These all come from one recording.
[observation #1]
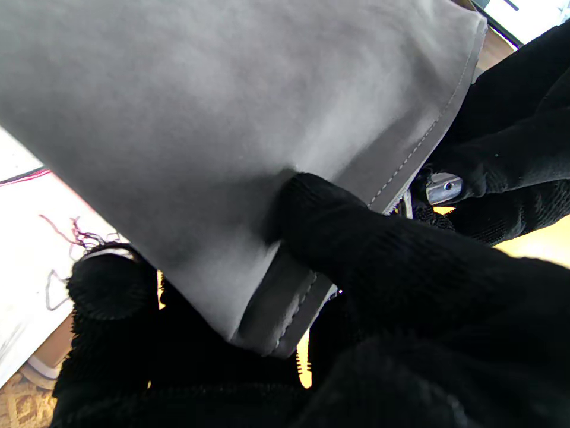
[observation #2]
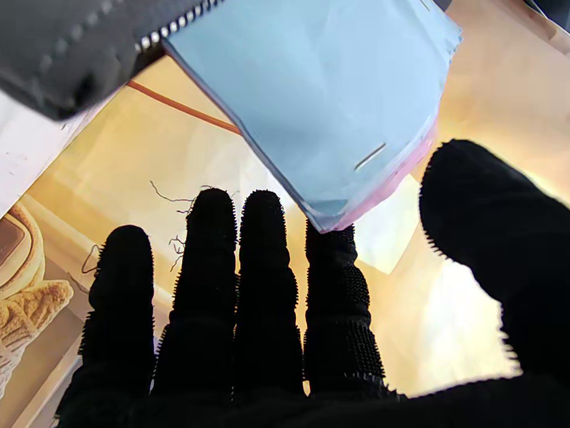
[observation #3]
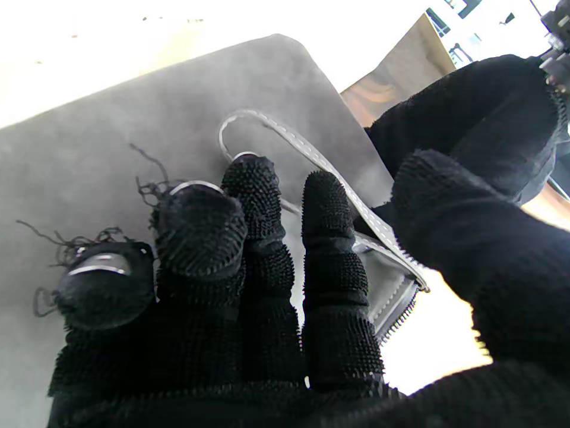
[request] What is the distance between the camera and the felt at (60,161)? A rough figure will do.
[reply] Roughly 0.12 metres from the viewpoint.
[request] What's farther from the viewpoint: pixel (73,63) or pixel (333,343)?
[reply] Pixel (73,63) is more distant.
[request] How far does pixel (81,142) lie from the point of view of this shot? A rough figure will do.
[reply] About 0.12 metres.
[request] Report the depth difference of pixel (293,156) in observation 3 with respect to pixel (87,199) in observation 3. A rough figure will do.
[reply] It's 0.05 metres deeper.
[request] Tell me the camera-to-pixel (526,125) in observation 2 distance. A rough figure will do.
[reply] Estimated at 0.82 metres.
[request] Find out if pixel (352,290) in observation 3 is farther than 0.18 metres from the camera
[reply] nope
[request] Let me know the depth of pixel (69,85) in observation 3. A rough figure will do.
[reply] 0.18 metres, roughly.
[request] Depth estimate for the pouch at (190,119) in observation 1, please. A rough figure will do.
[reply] I'd say 0.10 metres.
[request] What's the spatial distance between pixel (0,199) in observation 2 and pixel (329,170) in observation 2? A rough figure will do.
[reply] Just about 0.48 metres.
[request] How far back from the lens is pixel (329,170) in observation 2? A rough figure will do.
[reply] Pixel (329,170) in observation 2 sits about 0.09 metres away.
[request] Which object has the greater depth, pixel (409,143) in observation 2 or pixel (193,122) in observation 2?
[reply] Pixel (193,122) in observation 2, by depth.
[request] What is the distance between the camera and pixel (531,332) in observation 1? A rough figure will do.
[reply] Its depth is about 0.05 metres.
